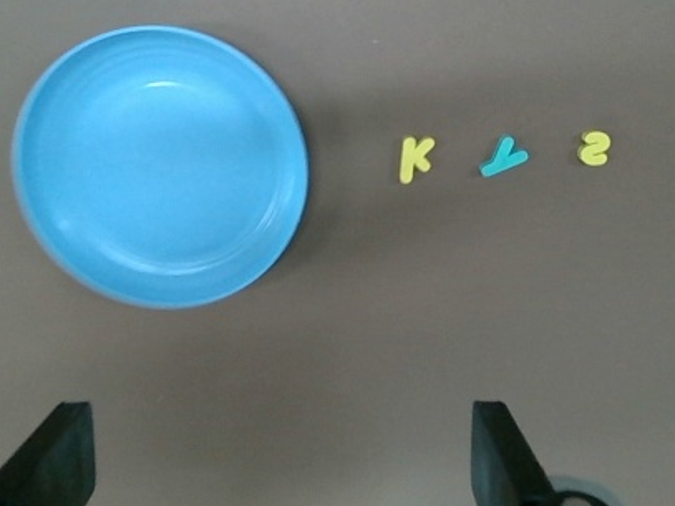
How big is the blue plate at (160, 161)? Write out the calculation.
Physical size ≈ 19.7 cm
Edge pixels: (12, 167), (305, 167)
Apparent size = 305 − 12 = 293 px
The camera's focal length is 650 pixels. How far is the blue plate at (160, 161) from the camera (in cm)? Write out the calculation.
Distance from the camera = focal length × physical size ÷ apparent size = 650 × 19.7 ÷ 293 = 43.7 cm
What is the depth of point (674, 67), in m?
0.45
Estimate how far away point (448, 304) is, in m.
0.49
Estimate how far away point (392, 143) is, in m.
0.46
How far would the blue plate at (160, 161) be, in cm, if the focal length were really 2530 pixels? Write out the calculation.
Distance from the camera = focal length × physical size ÷ apparent size = 2530 × 19.7 ÷ 293 = 170.1 cm
